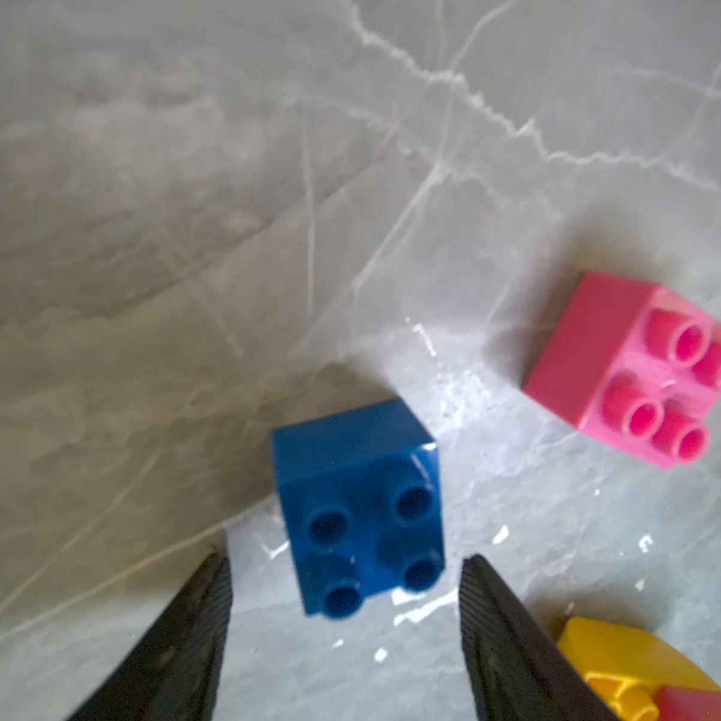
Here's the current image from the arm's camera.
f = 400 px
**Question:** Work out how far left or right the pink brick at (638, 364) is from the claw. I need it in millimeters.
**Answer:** right 63

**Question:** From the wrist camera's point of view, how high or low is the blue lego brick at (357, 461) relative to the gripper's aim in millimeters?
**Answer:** up 37

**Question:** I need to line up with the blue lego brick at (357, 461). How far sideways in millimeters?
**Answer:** right 3

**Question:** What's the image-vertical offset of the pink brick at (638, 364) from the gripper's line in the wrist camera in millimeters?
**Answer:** up 47

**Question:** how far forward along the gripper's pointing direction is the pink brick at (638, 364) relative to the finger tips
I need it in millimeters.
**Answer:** 12

